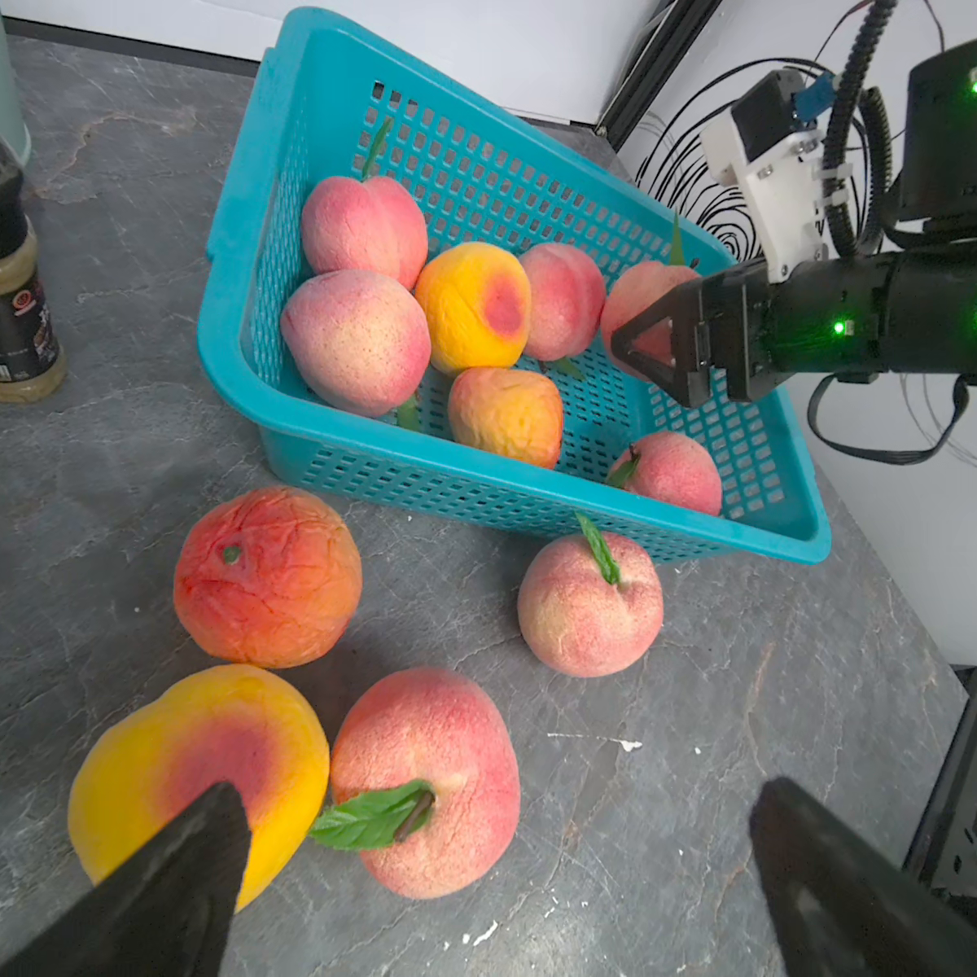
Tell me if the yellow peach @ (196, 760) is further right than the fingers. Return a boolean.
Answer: False
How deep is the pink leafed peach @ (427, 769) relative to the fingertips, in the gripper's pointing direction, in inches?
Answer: Approx. 3.0 inches.
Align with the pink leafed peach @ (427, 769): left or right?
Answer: Left.
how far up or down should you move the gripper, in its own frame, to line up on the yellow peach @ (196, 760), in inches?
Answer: 2.2 inches down.
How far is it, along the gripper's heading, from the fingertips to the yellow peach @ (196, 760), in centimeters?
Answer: Approx. 5.3 centimeters.
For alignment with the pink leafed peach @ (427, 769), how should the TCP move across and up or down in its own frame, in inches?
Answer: 1.0 inches left; 3.5 inches down.
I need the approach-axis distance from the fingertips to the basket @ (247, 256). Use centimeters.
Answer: Approx. 16.3 centimeters.
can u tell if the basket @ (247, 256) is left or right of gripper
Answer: Left.
